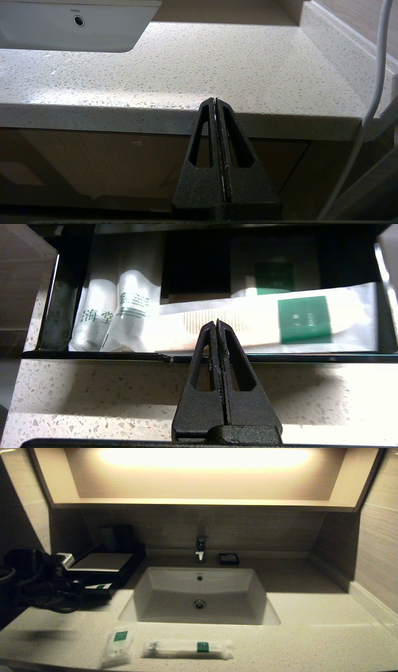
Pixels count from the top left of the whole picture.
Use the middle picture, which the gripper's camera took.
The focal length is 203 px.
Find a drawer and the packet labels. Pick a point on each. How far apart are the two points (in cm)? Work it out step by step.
Drawer: at (195, 264), depth ~ 16.0 cm
Packet labels: at (305, 318), depth ~ 12.0 cm
Difference across the image ~ 8.1 cm
Depth difference = 16.0 - 12.0 = 4.0 cm
Distance = sqrt(difference across the image**2 + depth difference**2) = sqrt(8.1**2 + 4.0**2) = 9.0 cm
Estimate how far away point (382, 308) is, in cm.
10.9
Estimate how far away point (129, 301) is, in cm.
13.8
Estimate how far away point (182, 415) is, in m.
0.07
